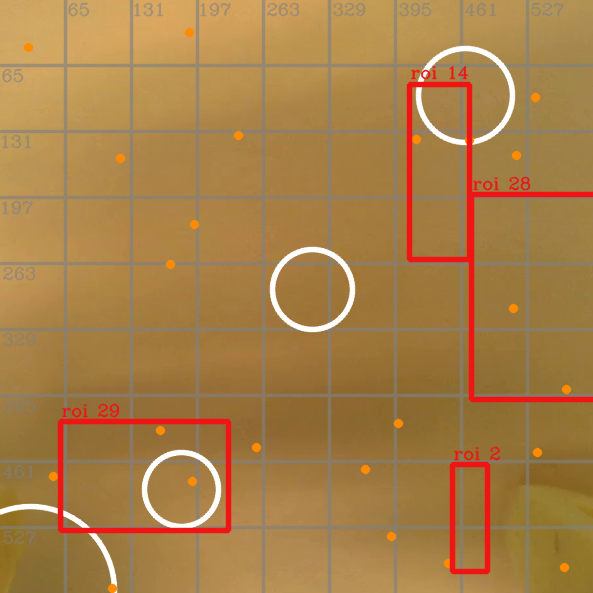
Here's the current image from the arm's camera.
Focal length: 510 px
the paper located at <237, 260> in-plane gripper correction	5 millimetres left / 40 millimetres up
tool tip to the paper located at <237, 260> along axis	23 millimetres
